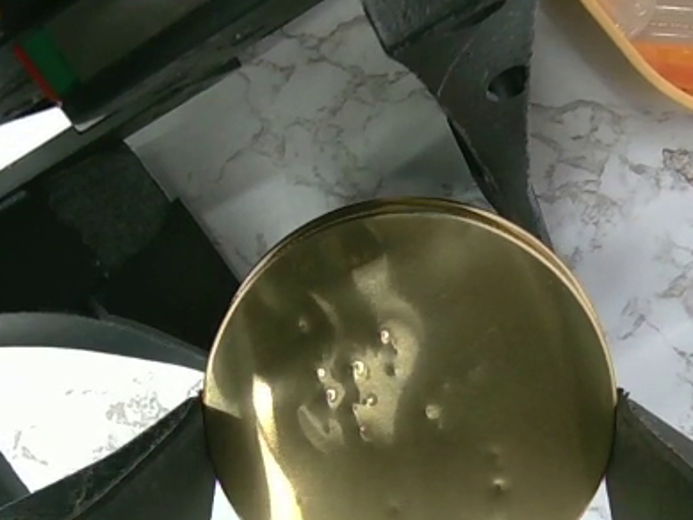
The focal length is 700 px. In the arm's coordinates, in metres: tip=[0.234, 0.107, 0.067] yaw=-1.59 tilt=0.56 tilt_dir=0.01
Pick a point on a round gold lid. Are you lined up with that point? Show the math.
Round gold lid: pixel (410, 376)
Spot straight below the gripper: (415, 418)
Offset right in the picture ≈ 0.000 m
Offset up in the picture ≈ 0.013 m
Picture right, in the arm's axes = (cos(yaw), sin(yaw)) = (cos(-1.59), sin(-1.59)) = (-0.019, -1.000)
Picture up, in the arm's axes = (-sin(yaw), cos(yaw)) = (1.000, -0.019)
Move = offset right * picture right + offset up * picture up = 0.000 * (-0.019, -1.000) + 0.013 * (1.000, -0.019) = (0.013, 0.000) m
New position = tip + move = (0.234, 0.107) + (0.013, 0.000) = (0.247, 0.107) m
Length of the move = sqrt(0.013^2 + 0.000^2) = 0.013 m
Lined up (within 0.02 m)? 0.013 < 0.02, so yes
